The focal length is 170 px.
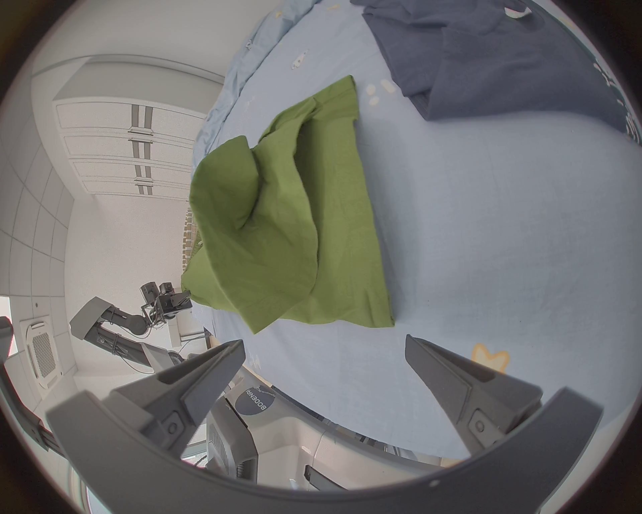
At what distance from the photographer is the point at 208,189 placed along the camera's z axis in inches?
6.31

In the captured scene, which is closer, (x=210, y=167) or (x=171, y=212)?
(x=210, y=167)

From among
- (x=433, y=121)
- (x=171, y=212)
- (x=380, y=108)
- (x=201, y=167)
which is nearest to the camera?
(x=433, y=121)

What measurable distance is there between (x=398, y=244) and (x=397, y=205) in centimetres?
2.8

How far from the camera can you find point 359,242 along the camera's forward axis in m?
0.13

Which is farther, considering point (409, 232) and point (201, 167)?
point (201, 167)

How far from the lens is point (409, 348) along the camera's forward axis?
3.23 inches

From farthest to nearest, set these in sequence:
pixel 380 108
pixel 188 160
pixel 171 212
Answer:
pixel 171 212 → pixel 188 160 → pixel 380 108

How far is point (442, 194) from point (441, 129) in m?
0.05

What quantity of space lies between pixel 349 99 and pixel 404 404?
27.3 cm

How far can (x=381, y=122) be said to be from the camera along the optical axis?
0.393ft

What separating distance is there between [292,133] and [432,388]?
0.21m

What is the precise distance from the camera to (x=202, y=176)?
15.6 cm

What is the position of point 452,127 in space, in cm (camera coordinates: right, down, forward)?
(9.1, -8.9, 8.2)

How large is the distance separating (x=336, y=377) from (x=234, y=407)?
23.0cm

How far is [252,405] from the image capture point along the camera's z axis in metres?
0.23

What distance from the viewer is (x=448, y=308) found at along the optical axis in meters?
0.09

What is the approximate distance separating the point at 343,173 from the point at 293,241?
78mm

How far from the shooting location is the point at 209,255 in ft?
0.45

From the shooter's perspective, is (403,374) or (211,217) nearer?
(403,374)

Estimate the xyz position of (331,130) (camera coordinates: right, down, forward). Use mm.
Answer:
(11, -118, 140)

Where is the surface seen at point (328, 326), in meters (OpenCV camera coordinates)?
(0.008, 0.067, 0.161)

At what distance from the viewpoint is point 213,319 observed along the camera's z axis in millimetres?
508
